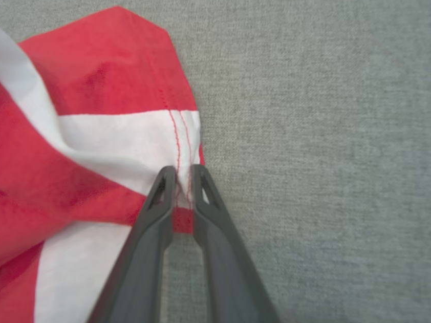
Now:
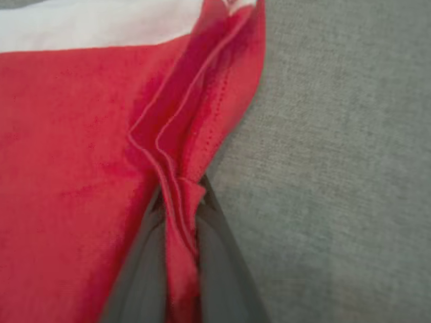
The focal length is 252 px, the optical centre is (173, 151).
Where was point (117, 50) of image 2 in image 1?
out of view
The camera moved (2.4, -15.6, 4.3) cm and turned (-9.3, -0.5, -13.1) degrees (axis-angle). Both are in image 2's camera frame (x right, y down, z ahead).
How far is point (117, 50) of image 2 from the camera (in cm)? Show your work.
Match in image 1: out of view, so can't triangulate
Estimated depth: about 11.0 cm
